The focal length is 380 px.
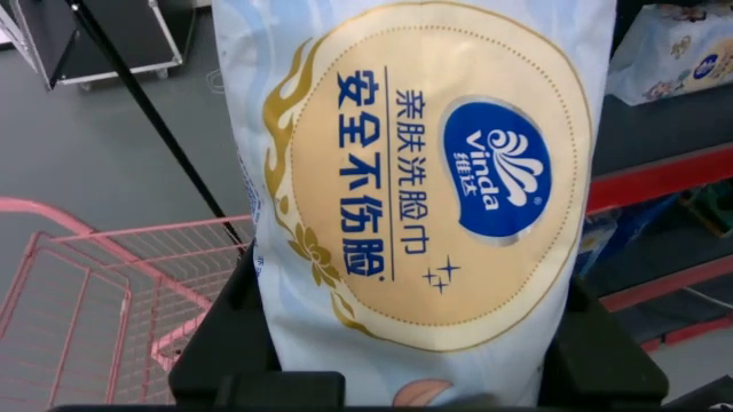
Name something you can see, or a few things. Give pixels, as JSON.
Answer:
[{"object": "pink cart", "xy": [93, 299]}]

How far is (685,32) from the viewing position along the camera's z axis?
1.431 feet

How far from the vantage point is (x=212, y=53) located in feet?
7.78

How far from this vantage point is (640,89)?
0.48m
